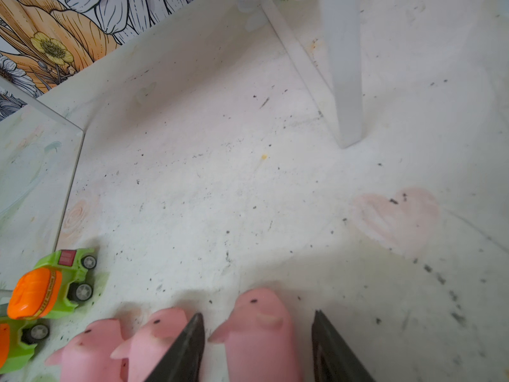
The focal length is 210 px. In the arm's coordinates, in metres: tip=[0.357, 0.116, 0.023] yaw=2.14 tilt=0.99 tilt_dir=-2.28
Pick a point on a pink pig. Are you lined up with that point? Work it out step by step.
Pink pig: pixel (255, 333)
Spot straight below the gripper: (255, 324)
Offset right in the image ≈ 0.004 m
Offset up in the image ≈ -0.003 m
Image right, in the arm's axes = (cos(yaw), sin(yaw)) = (cos(2.14), sin(2.14)) = (-0.539, 0.842)
Image up, in the arm's axes = (-sin(yaw), cos(yaw)) = (-0.842, -0.539)
Move = offset right × image right + offset up × image up = 0.004 × (-0.539, 0.842) + (-0.003) × (-0.842, -0.539) = (0.000, 0.005) m
Goal = tip + move = (0.357, 0.116) + (0.000, 0.005) = (0.357, 0.121) m
Length of the move = √(0.000² + 0.005²) = 0.005 m
Lined up (within 0.02 m)? 0.005 < 0.02, so yes
